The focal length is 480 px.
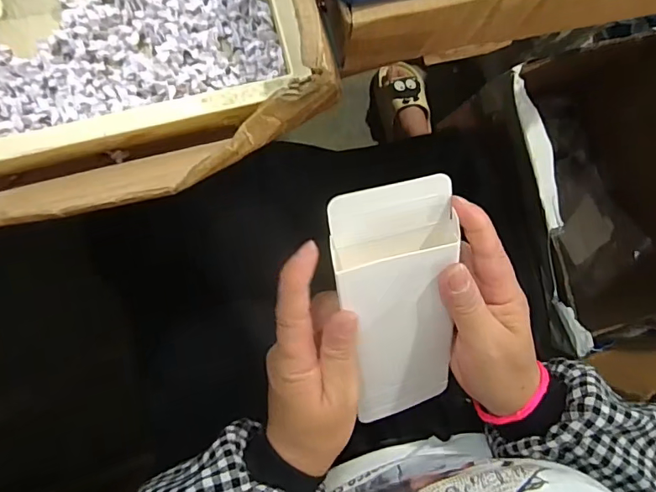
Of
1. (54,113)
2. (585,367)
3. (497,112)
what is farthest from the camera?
(497,112)

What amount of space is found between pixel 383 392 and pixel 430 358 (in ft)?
0.13

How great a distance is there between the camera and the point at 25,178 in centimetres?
25.9

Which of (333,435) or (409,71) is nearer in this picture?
(333,435)

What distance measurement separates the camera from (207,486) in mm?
277

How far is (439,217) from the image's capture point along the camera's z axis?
0.879ft

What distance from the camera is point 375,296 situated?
26.4cm

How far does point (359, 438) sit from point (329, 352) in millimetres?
128

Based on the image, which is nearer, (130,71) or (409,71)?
(130,71)

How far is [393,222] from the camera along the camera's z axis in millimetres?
265

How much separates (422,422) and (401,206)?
0.618 ft

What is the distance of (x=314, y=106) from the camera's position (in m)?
0.24

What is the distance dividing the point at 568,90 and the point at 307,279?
869 millimetres

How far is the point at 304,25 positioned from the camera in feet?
0.69

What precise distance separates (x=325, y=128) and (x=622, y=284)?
2.072 feet

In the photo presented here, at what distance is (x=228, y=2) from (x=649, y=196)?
78.8 centimetres

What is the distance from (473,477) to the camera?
0.814 feet

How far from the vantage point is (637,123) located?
765 millimetres

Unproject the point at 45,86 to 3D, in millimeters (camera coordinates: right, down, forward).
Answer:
(-135, -77, 243)

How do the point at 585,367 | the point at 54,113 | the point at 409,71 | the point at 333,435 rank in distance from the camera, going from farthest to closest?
1. the point at 409,71
2. the point at 585,367
3. the point at 333,435
4. the point at 54,113

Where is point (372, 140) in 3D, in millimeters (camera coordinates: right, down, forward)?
(96, -222, 1008)

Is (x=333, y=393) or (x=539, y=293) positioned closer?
(x=333, y=393)

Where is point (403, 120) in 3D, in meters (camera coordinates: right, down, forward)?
(0.152, -0.250, 0.948)
